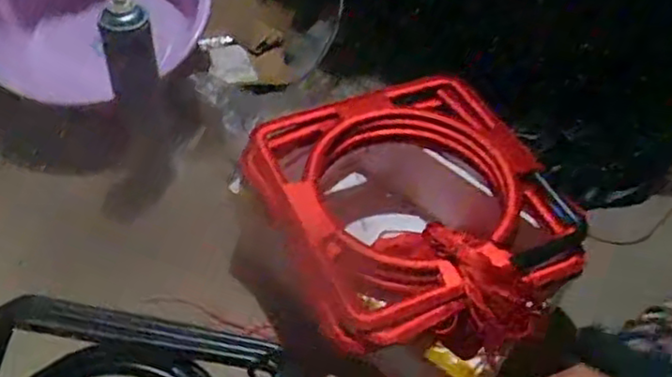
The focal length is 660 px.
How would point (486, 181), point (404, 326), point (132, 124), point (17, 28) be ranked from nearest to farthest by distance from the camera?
point (404, 326) → point (486, 181) → point (132, 124) → point (17, 28)

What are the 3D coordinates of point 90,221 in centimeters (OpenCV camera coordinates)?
(-38.2, 5.2, 103.2)

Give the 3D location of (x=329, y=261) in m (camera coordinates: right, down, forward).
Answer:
(-0.007, 0.085, 0.770)

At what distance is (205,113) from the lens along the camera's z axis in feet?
3.413

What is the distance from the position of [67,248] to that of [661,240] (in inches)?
37.07

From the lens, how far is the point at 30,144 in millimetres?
977

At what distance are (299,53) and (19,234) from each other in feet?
2.017

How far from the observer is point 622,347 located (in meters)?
0.337

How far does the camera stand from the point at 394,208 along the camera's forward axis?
3.303 feet

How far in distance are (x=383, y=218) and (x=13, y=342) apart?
528 millimetres

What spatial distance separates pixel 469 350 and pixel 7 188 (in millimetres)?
697

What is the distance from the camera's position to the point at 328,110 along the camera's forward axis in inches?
36.57

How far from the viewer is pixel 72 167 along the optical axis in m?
1.006

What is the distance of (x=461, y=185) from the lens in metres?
0.971

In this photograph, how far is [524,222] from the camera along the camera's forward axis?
0.870 meters

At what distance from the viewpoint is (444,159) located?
3.113ft

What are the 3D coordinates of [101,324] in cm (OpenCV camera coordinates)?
(-26.5, 15.4, 74.9)

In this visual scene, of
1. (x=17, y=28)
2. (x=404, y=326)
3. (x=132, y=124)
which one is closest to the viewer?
(x=404, y=326)

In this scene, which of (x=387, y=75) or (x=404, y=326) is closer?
(x=404, y=326)

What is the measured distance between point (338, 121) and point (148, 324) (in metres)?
0.373

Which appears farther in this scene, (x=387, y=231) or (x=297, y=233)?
(x=387, y=231)

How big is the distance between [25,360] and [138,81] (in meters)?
0.438

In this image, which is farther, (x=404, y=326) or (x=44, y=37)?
(x=44, y=37)
